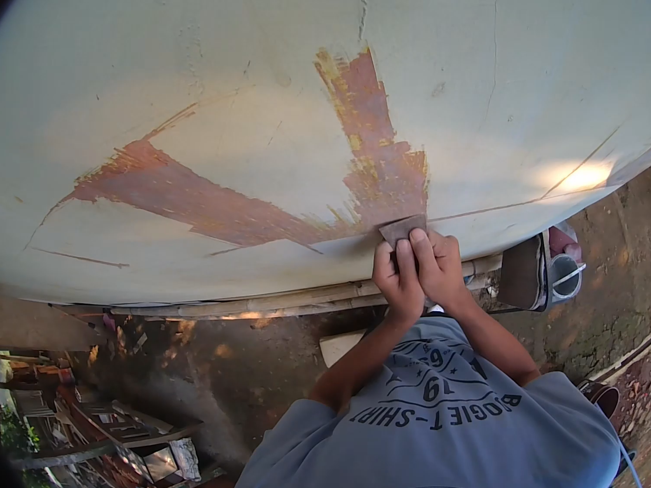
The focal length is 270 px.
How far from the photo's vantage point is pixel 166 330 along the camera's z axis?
2.153m

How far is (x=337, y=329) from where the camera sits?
1803 mm

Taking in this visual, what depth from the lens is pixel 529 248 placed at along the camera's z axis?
71.0cm

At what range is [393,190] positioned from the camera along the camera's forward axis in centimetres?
22.4

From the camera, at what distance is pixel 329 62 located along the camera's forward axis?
0.086 meters

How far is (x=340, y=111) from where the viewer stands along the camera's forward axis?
0.117m

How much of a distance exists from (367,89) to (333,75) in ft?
0.060

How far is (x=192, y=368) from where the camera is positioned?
1978mm

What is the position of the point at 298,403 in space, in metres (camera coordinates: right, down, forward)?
(-0.049, 0.260, 0.379)

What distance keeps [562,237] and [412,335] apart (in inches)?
42.35

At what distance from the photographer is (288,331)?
1802 millimetres

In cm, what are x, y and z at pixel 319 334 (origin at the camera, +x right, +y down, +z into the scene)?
(-4.8, 62.2, 177.8)

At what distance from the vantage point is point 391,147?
15.6 cm

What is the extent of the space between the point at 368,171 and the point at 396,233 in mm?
152

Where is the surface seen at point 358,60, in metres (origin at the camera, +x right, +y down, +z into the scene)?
(0.011, -0.071, 0.086)
